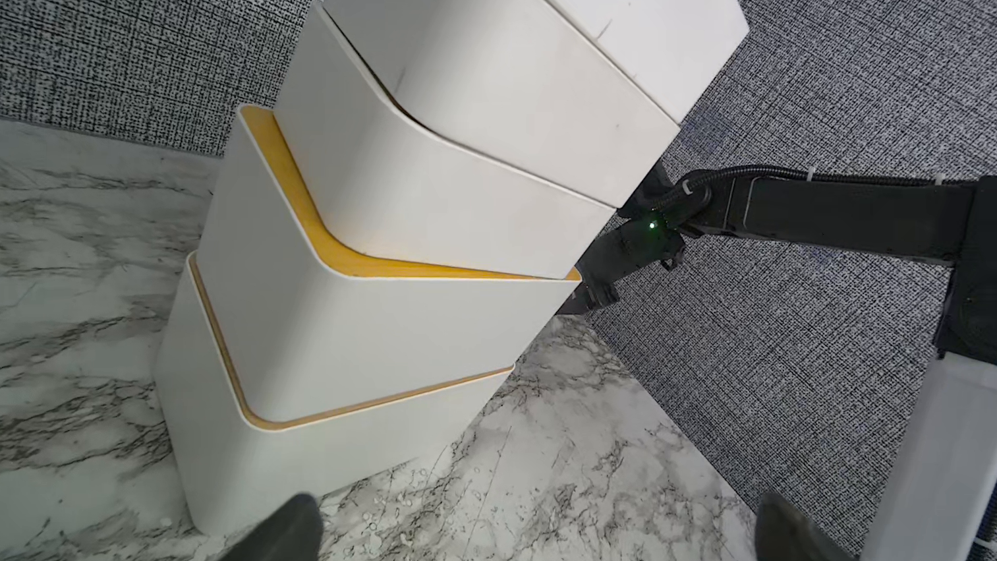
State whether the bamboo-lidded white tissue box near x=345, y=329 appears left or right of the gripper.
Hmm, left.
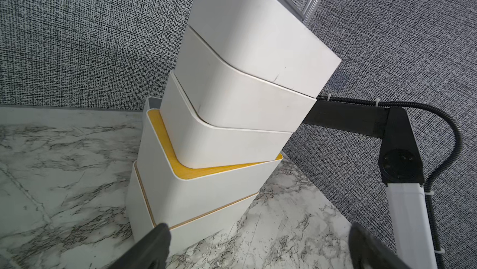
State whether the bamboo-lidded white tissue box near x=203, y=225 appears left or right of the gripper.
Hmm, left.
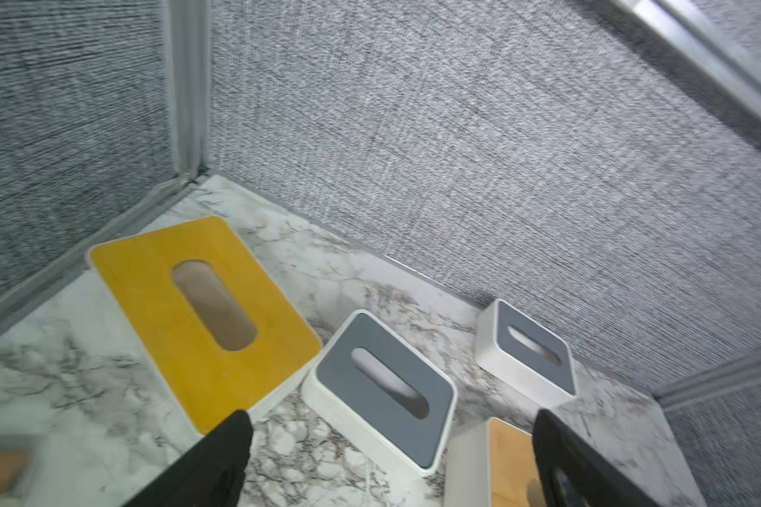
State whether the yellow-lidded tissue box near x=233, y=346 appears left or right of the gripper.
Hmm, left.
